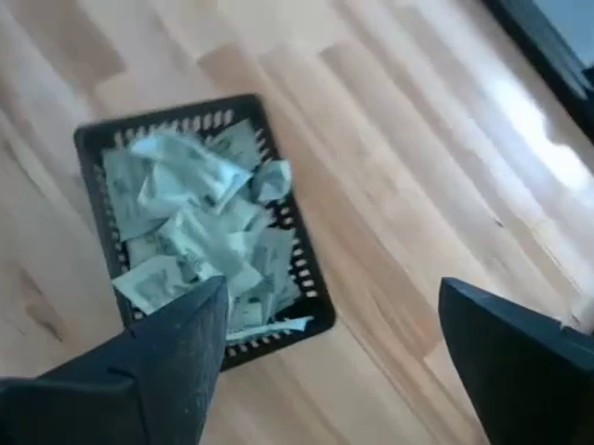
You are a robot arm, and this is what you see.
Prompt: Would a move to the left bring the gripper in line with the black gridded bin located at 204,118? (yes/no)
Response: Yes.

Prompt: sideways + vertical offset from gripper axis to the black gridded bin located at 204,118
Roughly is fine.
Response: Left: 7 centimetres, up: 3 centimetres.

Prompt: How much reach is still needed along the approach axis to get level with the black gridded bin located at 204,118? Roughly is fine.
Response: 16 centimetres.

